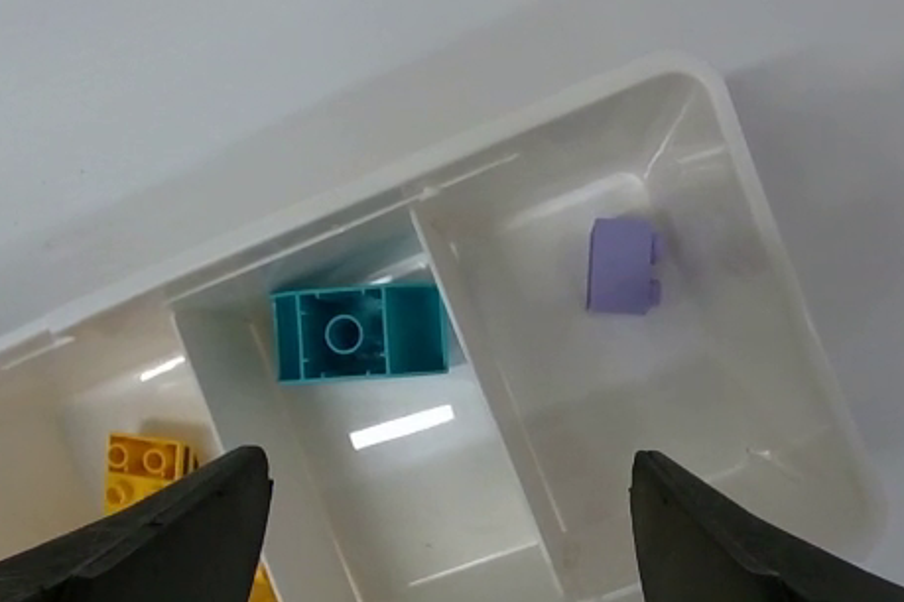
Suppose the robot spins its wrist half a turn around the camera's viewing axis. Would the square purple brick at (623,286) then appear left or right of the teal plastic brick at (365,329)?
Answer:
Left
If a spotlight sweeping sideways lit the teal plastic brick at (365,329) first and then the square purple brick at (623,286), which way was it moving, right or left?
Answer:
Right
